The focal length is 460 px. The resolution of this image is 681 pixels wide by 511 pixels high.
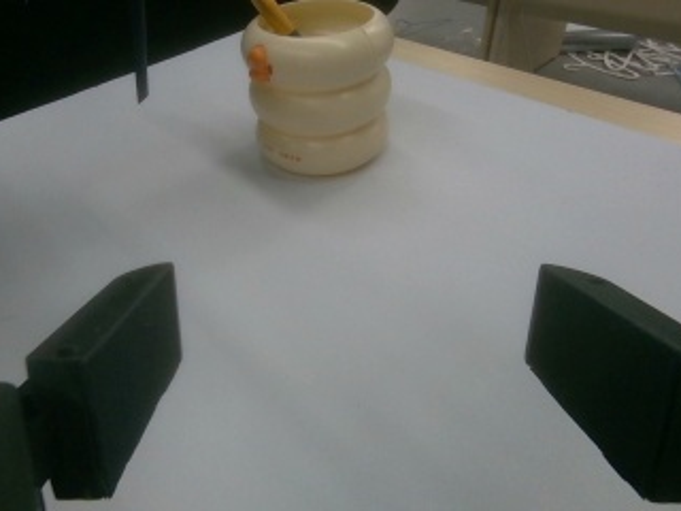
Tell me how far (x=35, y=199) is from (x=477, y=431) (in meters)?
0.340

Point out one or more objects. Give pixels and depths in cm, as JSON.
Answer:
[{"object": "pot", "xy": [322, 90], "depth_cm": 29.4}]

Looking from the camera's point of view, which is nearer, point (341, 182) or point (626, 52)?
point (341, 182)

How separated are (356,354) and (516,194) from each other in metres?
0.169

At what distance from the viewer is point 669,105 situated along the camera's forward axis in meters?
1.754

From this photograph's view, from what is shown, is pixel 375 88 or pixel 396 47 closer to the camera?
pixel 375 88

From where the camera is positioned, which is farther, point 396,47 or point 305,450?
point 396,47

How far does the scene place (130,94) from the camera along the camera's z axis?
0.456 meters

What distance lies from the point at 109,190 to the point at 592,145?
370 mm

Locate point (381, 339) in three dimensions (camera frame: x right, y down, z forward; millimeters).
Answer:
(21, 43, 241)

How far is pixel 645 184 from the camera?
32.8 cm

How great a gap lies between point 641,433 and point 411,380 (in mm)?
159

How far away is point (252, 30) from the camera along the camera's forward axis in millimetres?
297

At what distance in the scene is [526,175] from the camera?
1.111 feet

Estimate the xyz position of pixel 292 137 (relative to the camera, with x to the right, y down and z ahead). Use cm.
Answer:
(-3.4, -8.3, 32.3)

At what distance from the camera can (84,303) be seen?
0.858 ft

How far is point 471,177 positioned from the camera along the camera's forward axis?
0.338 meters

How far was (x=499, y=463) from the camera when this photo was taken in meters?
0.195
